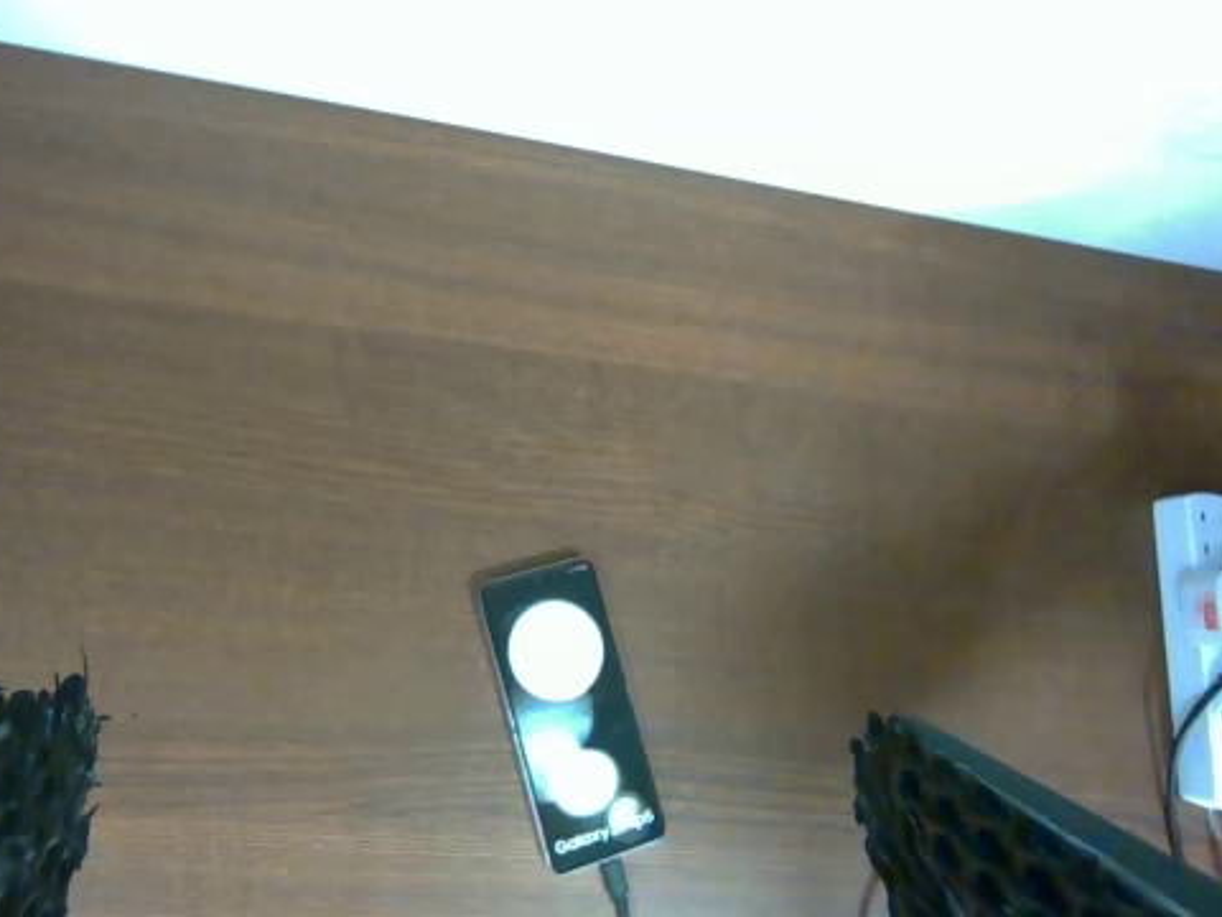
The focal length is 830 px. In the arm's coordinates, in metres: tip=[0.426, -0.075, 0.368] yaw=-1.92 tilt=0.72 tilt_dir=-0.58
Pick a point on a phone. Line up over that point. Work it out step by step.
Phone: pixel (561, 678)
Spot straight below the gripper: (352, 681)
Gap right in the image: about 0.118 m
Gap up in the image: about 0.004 m
Image right, in the arm's axes = (cos(yaw), sin(yaw)) = (cos(-1.92), sin(-1.92)) = (-0.342, -0.940)
Image up, in the arm's axes = (-sin(yaw), cos(yaw)) = (0.940, -0.342)
Move = gap right * image right + gap up * image up = 0.118 * (-0.342, -0.940) + 0.004 * (0.940, -0.342) = (-0.037, -0.112) m
New position = tip + move = (0.426, -0.075) + (-0.037, -0.112) = (0.389, -0.187) m
Length of the move = sqrt((-0.037)^2 + (-0.112)^2) = 0.118 m
Lined up to begin with (within 0.02 m)? 0.118 >= 0.02, so no
